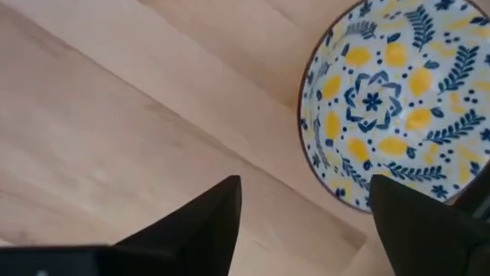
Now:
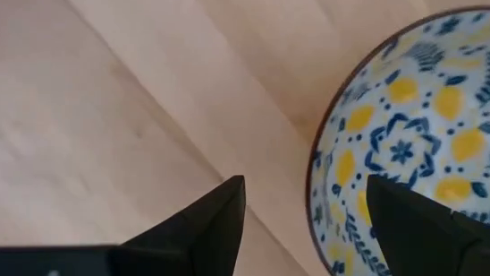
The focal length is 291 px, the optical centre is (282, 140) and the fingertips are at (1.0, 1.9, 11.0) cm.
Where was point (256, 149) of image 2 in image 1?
[260, 129]
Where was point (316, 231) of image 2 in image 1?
[317, 171]
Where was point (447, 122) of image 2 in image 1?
[400, 69]
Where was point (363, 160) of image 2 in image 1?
[345, 116]
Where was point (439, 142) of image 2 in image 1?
[399, 86]
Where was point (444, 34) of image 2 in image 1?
[365, 14]
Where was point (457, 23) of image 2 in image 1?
[371, 5]
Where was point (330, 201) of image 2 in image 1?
[326, 151]
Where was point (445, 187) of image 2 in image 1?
[413, 118]
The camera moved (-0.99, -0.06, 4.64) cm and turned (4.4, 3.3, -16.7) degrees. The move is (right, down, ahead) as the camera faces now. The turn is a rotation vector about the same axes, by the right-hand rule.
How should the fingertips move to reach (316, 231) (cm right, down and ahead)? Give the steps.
Same point in image 1: (317, 171)
Lens distortion: small
Corrected for the turn = (317, 171) rotated by (-4.4, -3.3, 16.7) degrees = (287, 200)
Disparity in y = 200 - 231 = -31 px
Pixels from centre = 200 - 140 = 60 px
Depth = (focal length × move down - pixels from centre × move ahead) / disparity = (291 × (-0.06) - 60 × 4.64) / (-31) = (-17.46 - 278.4) / (-31) = -295.86 / (-31) = 9.5 cm
Right of the camera = (x - centre x) × depth / focal length = (316 - 282) × 9.5 / 291 = 1.1 cm
Down from the camera = (y - centre y) × depth / focal length = (231 - 140) × 9.5 / 291 = 3.0 cm
Offset = (right, down, depth) - fingertips = (1.1, 3.0, 9.5) - (1.0, 1.9, 11.0) = (0.1, 1.1, -1.5) cm
If I closed now, would that point be between the fingertips? yes
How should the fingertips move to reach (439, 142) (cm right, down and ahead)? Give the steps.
Same point in image 1: (399, 86)
Lens distortion: small
Corrected for the turn = (399, 86) rotated by (-4.4, -3.3, 16.7) degrees = (386, 142)
Disparity in x = 386 - 439 = -53 px
Pixels from centre = 386 - 282 = 104 px
Depth = (focal length × move right - pixels from centre × move ahead) / disparity = (291 × (-0.99) - 104 × 4.64) / (-53) = (-288.09 - 482.56) / (-53) = -770.65 / (-53) = 14.5 cm
Right of the camera = (x - centre x) × depth / focal length = (439 - 282) × 14.5 / 291 = 7.8 cm
Down from the camera = (y - centre y) × depth / focal length = (142 - 140) × 14.5 / 291 = 0.1 cm
Offset = (right, down, depth) - fingertips = (7.8, 0.1, 14.5) - (1.0, 1.9, 11.0) = (6.8, -1.8, 3.5) cm
If I closed now, would that point be between the fingertips? no
